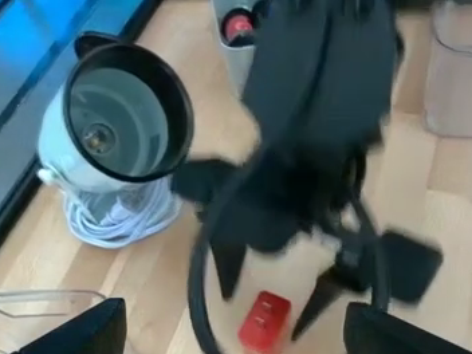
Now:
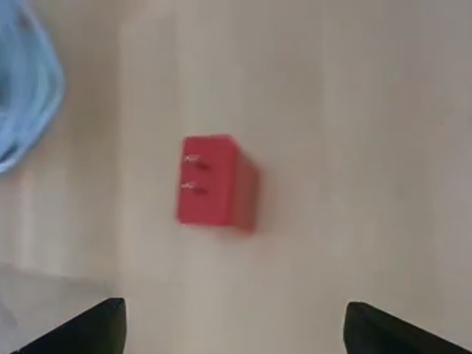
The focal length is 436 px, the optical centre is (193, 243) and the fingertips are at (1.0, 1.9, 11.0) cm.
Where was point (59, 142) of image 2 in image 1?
[155, 247]
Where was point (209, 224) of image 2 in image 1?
[255, 348]
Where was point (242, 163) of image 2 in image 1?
[290, 320]
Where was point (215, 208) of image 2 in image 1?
[264, 339]
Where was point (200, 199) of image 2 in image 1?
[259, 330]
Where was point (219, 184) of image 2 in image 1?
[274, 326]
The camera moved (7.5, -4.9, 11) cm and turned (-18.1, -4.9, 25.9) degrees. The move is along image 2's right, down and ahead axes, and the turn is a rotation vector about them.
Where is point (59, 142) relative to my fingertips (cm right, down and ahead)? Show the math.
Match in image 1: (155, 247)
Lens distortion: small
Without the rotation = (155, 247) rotated by (18.1, 4.9, -25.9) degrees = (165, 119)
Shift in x = 165 - 59 = 106 px
Pixels from centre = 165 - 193 = -28 px
Depth = (focal length * move right - pixels from centre * move ahead) / shift = (436 * 7.5 - (-28) * 11) / 106 = (3270 - (-308)) / 106 = 3578 / 106 = 33.8 cm
Right of the camera = (x - centre x) * depth / focal length = (59 - 193) * 33.8 / 436 = -10.4 cm
Down from the camera = (y - centre y) * depth / focal length = (142 - 243) * 33.8 / 436 = -7.8 cm
Offset = (right, down, depth) - fingertips = (-10.4, -7.8, 33.8) - (1.0, 1.9, 11.0) = (-11.4, -9.7, 22.8) cm
Between the fingers? no
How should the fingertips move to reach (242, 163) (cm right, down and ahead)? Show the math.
Match in image 1: (290, 320)
Lens distortion: small
Without the rotation = (290, 320) rotated by (18.1, 4.9, -25.9) degrees = (324, 125)
Shift in x = 324 - 242 = 82 px
Pixels from centre = 324 - 193 = 131 px
Depth = (focal length * move right - pixels from centre * move ahead) / shift = (436 * 7.5 - 131 * 11) / 82 = (3270 - 1441) / 82 = 1829 / 82 = 22.3 cm
Right of the camera = (x - centre x) * depth / focal length = (242 - 193) * 22.3 / 436 = 2.5 cm
Down from the camera = (y - centre y) * depth / focal length = (163 - 243) * 22.3 / 436 = -4.1 cm
Offset = (right, down, depth) - fingertips = (2.5, -4.1, 22.3) - (1.0, 1.9, 11.0) = (1.5, -6.0, 11.3) cm
Between the fingers? no
